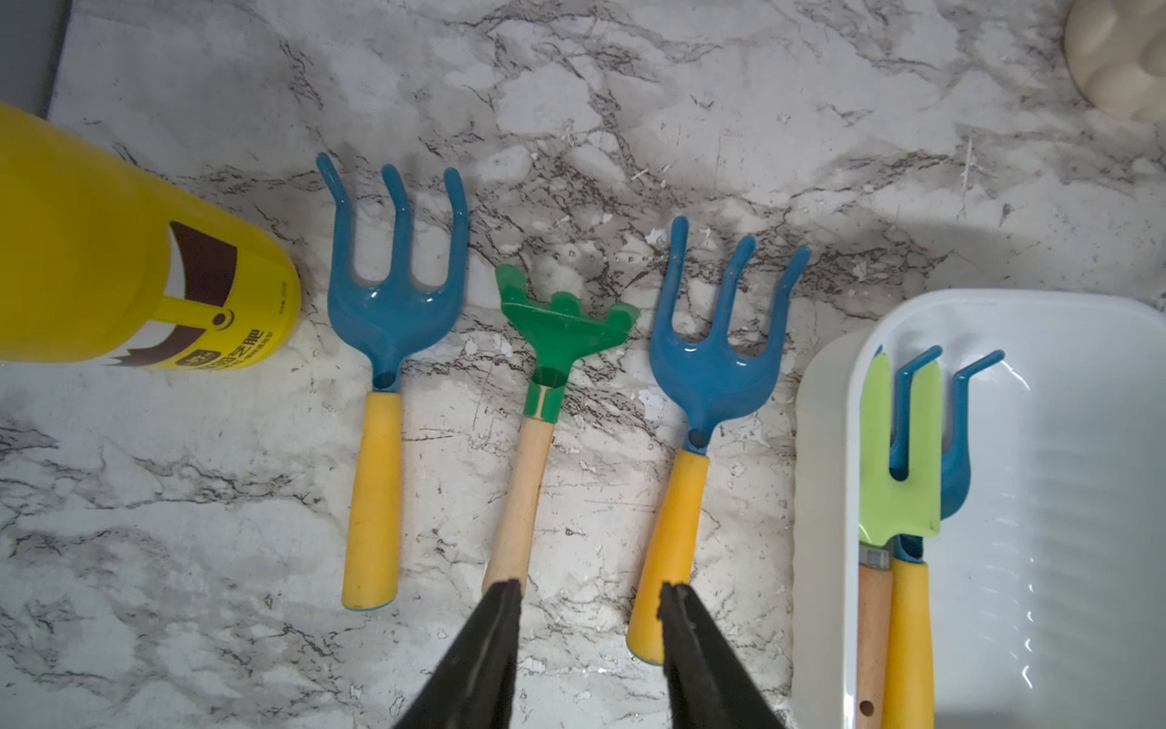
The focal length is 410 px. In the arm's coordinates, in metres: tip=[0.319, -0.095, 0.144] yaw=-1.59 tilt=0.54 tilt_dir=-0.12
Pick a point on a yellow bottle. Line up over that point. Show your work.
Yellow bottle: at (139, 279)
Where the gripper would land: (573, 483)
Error right in the image ≈ -0.149 m
Error up in the image ≈ 0.083 m
Image right, in the arm's axes = (cos(yaw), sin(yaw)) = (cos(-1.59), sin(-1.59)) = (-0.019, -1.000)
Image up, in the arm's axes = (-sin(yaw), cos(yaw)) = (1.000, -0.019)
Move = error right × image right + error up × image up = -0.149 × (-0.019, -1.000) + 0.083 × (1.000, -0.019) = (0.086, 0.147) m
New position = tip + move = (0.319, -0.095) + (0.086, 0.147) = (0.405, 0.052) m
Length of the move = √(0.086² + 0.147²) = 0.170 m
Lined up before moving (within 0.02 m)? 0.170 ≥ 0.02, so no
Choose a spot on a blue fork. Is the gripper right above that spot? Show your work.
Blue fork: at (390, 320)
Where the gripper would land: (573, 483)
Error right in the image ≈ -0.098 m
Error up in the image ≈ 0.084 m
Image right, in the arm's axes = (cos(yaw), sin(yaw)) = (cos(-1.59), sin(-1.59)) = (-0.019, -1.000)
Image up, in the arm's axes = (-sin(yaw), cos(yaw)) = (1.000, -0.019)
Move = error right × image right + error up × image up = -0.098 × (-0.019, -1.000) + 0.084 × (1.000, -0.019) = (0.086, 0.096) m
New position = tip + move = (0.319, -0.095) + (0.086, 0.096) = (0.405, 0.001) m
Length of the move = √(0.086² + 0.096²) = 0.129 m
Lined up (within 0.02 m)? 0.129 ≥ 0.02, so no
